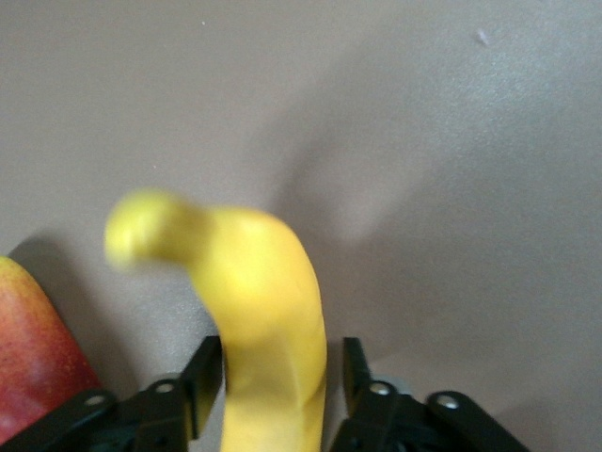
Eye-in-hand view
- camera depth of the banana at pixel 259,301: 138 mm
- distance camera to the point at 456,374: 161 mm
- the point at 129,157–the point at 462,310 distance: 169 mm
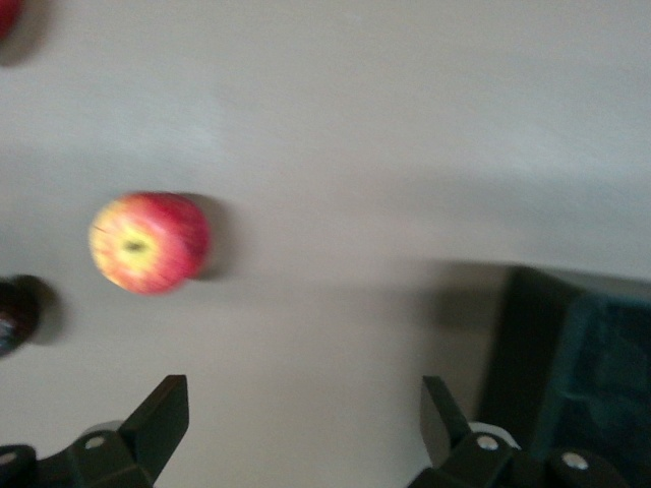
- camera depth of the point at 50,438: 351 mm
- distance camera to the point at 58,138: 295 mm
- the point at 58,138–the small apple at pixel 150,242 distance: 131 mm
